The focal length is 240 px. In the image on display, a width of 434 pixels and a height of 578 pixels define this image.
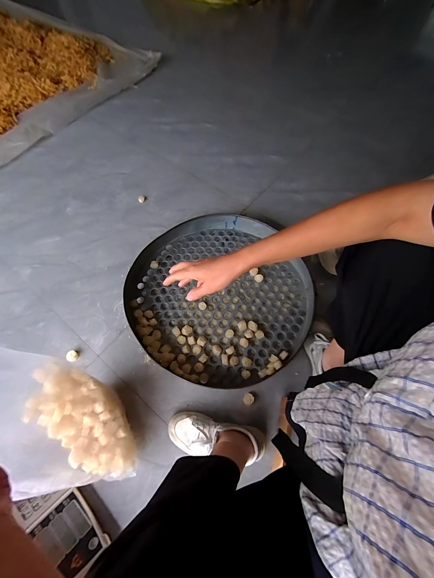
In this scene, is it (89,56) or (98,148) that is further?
(89,56)

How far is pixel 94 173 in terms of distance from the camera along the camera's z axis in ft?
3.515

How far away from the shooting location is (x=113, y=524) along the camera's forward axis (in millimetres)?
569

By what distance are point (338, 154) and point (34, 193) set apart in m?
1.529

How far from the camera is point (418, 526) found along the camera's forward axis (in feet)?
0.527

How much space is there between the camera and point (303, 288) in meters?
0.824

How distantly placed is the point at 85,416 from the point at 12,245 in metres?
0.745

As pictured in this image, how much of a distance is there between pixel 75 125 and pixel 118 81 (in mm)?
456

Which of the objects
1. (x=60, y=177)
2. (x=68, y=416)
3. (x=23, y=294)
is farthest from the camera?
(x=60, y=177)

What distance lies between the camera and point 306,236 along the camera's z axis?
1.154 ft

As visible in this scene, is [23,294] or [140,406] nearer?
[140,406]

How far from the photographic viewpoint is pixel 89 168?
1.080 meters

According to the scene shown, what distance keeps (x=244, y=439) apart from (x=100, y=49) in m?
2.272

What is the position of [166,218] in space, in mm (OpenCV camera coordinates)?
(-204, -287, 987)

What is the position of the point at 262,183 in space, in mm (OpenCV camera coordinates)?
(196, -456, 1059)

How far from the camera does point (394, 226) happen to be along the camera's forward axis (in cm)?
32.6

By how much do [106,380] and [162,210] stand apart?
2.183ft

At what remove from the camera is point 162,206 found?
3.322ft

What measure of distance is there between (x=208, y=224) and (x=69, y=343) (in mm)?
611

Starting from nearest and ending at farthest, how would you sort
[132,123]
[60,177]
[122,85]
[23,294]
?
[23,294] → [60,177] → [132,123] → [122,85]

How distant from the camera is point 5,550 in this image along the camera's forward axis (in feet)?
0.669

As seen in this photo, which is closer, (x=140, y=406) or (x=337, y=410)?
(x=337, y=410)

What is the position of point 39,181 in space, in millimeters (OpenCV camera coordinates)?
(-756, -458, 1043)
